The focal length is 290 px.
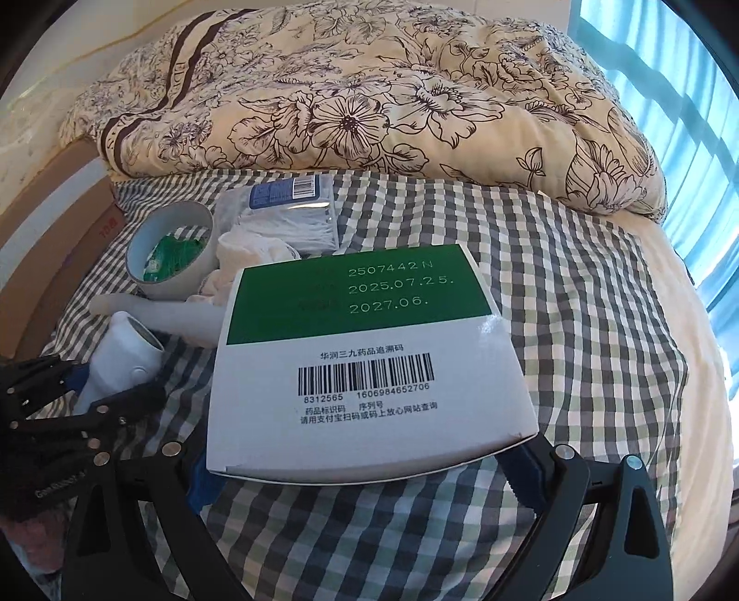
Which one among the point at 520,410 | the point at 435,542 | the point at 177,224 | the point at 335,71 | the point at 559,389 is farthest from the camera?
the point at 335,71

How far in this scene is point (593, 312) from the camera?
6.43 inches

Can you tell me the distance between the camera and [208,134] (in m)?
0.281

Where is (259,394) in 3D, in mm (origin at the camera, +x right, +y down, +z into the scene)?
(-31, 24, 73)

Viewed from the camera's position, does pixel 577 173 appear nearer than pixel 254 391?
No

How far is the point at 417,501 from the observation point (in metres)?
0.114

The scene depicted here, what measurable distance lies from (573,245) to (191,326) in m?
0.305

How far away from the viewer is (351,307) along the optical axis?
0.285 ft

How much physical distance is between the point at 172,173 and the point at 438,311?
446mm

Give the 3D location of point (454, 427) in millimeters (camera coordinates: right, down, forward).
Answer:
(22, 30, 67)

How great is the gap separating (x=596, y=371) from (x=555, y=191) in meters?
0.191

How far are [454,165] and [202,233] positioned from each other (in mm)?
243

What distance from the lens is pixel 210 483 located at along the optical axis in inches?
2.54

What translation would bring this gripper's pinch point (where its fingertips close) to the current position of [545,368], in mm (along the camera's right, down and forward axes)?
(107, -1, 19)

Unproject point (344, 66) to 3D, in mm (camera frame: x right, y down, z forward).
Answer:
(-39, -383, 325)

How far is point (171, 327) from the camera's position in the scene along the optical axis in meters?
0.146

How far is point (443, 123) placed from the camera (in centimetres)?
23.8

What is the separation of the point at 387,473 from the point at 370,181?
0.850 ft

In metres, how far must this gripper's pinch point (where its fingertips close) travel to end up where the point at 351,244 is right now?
0.127

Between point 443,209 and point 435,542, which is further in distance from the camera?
point 443,209

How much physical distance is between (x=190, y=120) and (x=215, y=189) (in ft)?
0.582

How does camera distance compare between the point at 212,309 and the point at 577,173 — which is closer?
the point at 212,309

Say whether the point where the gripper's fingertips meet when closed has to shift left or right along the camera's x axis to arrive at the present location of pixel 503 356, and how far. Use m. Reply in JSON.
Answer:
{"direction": "right", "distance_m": 0.038}

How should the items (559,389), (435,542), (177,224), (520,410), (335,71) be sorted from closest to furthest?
(520,410), (435,542), (559,389), (177,224), (335,71)

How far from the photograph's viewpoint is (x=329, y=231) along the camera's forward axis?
0.194 m

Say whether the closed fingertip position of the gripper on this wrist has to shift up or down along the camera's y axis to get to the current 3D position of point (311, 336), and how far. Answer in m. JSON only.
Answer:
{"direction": "up", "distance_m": 0.029}

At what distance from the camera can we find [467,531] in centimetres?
10.2
